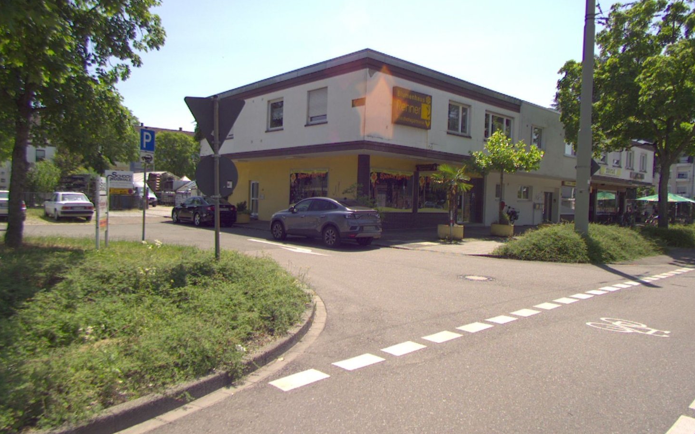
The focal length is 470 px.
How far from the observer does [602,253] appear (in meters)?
14.4

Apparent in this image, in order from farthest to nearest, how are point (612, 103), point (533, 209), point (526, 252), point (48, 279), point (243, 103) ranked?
1. point (533, 209)
2. point (612, 103)
3. point (526, 252)
4. point (243, 103)
5. point (48, 279)

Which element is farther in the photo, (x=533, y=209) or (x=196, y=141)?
(x=533, y=209)

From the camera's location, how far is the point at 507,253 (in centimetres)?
1447

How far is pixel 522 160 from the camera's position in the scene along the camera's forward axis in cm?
1995

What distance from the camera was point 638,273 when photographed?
1199 centimetres

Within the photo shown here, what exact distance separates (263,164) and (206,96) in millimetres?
20603

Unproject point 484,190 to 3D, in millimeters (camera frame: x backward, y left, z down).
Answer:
(-27863, -7847, -1454)

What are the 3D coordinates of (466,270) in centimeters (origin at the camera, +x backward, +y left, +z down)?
(-1096, -268, 117)

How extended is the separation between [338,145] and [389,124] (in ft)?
7.16

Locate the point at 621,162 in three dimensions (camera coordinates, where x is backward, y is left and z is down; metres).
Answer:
(-37.37, -20.74, -4.00)

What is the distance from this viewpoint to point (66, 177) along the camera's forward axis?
47333 millimetres

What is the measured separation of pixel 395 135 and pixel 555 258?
8.05 m

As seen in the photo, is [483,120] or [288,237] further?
[483,120]

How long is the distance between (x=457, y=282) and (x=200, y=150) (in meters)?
22.4

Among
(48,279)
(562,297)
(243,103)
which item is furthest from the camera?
(562,297)

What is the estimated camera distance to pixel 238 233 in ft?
61.6

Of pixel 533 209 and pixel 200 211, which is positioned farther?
pixel 533 209

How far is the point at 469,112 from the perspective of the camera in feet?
75.8

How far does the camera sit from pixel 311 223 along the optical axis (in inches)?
622

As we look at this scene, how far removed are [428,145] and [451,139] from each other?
1717 mm

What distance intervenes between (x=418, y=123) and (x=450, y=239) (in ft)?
16.8

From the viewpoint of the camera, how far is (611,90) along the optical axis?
21.8 meters
